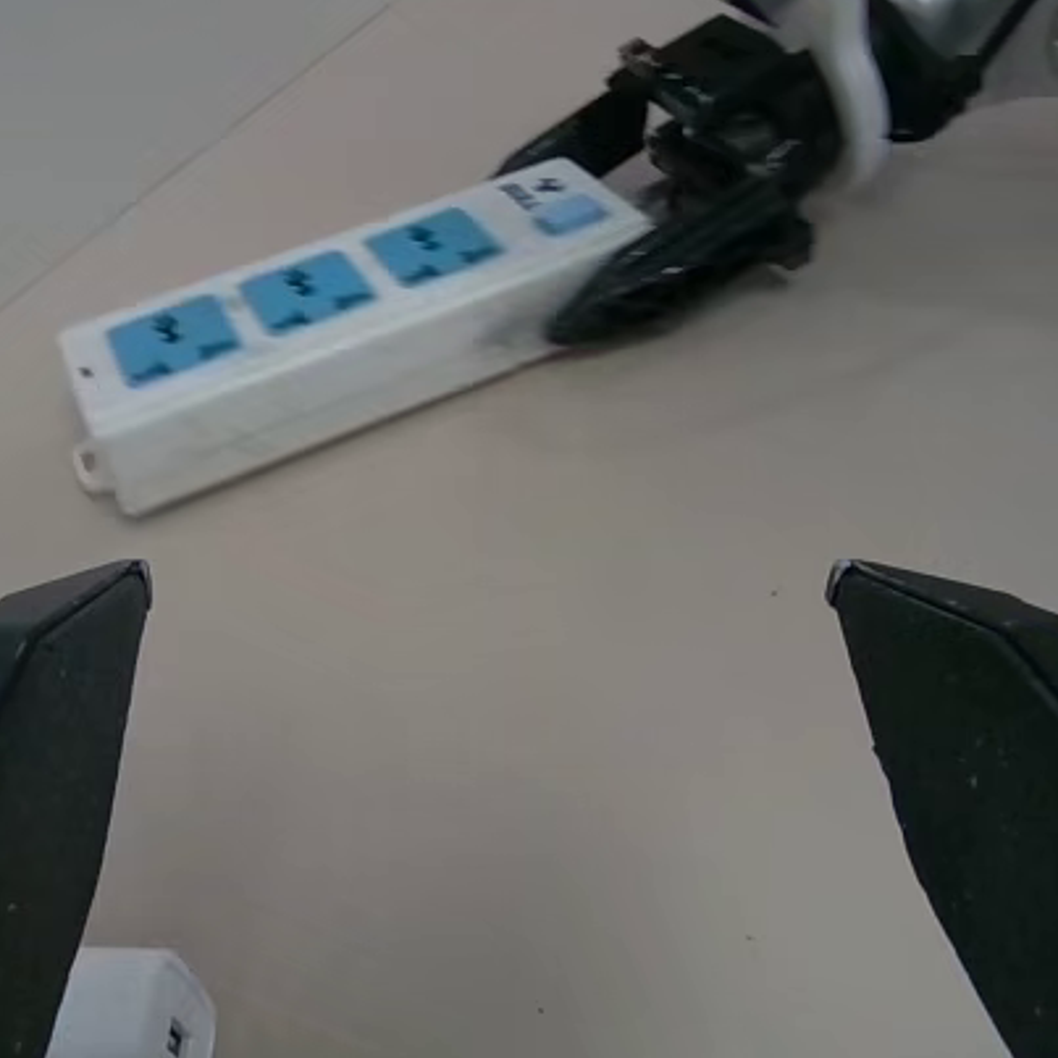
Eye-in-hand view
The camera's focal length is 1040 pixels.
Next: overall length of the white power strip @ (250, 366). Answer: 0.167 m
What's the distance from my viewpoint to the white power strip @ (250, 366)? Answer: 0.287 m
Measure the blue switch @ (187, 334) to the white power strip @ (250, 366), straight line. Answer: 0.027 m
